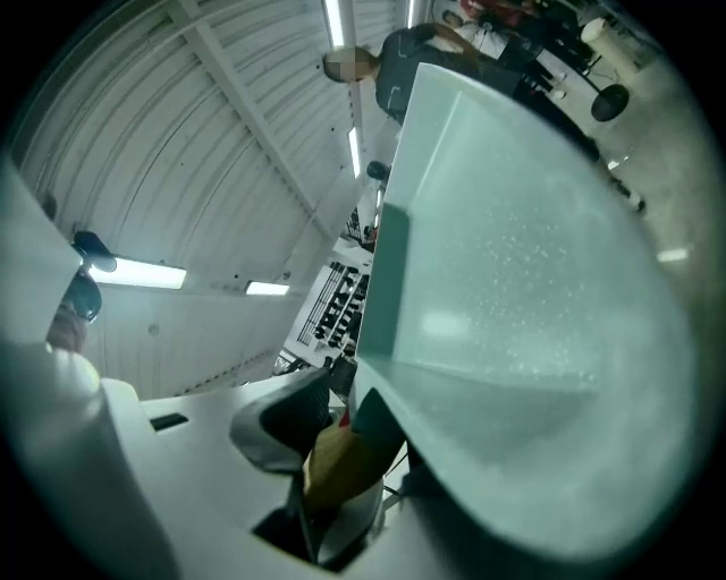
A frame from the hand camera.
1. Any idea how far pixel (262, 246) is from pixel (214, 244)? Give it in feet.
approximately 2.7 ft
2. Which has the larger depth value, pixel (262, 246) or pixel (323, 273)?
pixel (323, 273)
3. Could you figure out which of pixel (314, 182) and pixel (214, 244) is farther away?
pixel (314, 182)
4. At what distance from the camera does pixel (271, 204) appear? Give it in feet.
approximately 7.1 ft
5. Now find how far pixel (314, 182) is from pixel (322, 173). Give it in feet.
approximately 0.9 ft
